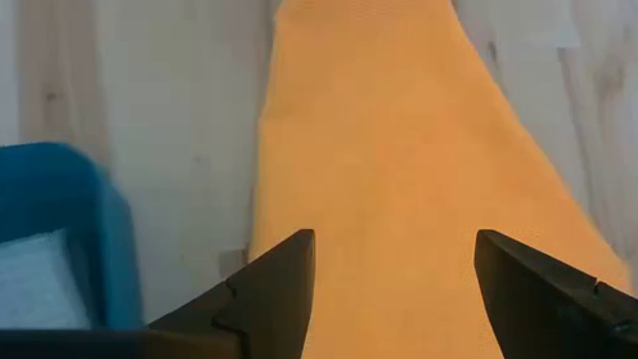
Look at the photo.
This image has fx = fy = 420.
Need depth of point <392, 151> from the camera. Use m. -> 0.251 m.
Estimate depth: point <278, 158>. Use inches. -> 9.5 in.
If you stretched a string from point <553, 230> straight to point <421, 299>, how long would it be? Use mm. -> 102 mm.
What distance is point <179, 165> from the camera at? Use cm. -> 23.4 cm.
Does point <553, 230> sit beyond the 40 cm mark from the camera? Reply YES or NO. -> NO.
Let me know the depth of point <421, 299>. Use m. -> 0.241 m.
